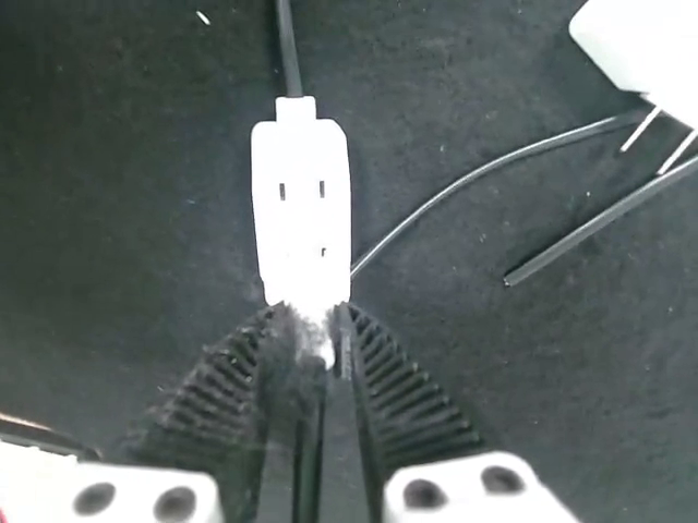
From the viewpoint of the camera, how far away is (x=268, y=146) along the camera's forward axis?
141 mm

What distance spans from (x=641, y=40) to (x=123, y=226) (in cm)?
16.5

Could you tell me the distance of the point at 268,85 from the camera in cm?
15.1

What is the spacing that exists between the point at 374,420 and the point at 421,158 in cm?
9.7

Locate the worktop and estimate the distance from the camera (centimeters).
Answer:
(108,131), 15.4 centimeters

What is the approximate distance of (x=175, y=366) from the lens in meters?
0.190

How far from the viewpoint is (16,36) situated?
0.467 ft

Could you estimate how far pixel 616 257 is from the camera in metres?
0.180

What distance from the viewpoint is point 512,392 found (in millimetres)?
202

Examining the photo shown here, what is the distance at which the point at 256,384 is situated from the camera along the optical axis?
0.100 m

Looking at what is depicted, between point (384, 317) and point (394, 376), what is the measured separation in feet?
0.280

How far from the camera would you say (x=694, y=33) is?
131 millimetres

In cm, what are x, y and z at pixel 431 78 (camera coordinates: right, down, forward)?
(2.7, -5.4, 15.2)

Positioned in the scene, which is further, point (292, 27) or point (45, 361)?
point (45, 361)

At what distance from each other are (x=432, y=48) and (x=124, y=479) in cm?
13.5

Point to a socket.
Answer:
(302, 217)

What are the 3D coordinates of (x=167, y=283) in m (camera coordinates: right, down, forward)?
(-0.062, 0.010, 0.175)

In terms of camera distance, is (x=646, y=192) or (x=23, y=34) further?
(x=646, y=192)

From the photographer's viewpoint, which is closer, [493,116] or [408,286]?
[493,116]
